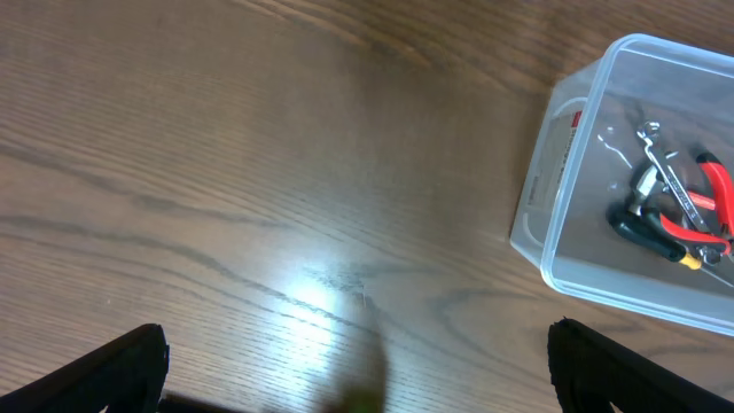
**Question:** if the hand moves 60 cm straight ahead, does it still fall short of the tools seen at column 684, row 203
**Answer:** No

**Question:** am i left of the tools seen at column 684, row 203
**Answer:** Yes

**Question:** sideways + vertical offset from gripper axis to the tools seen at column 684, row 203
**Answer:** 30.5 cm to the right, then 8.2 cm down

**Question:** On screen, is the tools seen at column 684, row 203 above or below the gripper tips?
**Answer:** Above

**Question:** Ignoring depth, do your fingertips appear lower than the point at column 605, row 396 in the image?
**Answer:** No

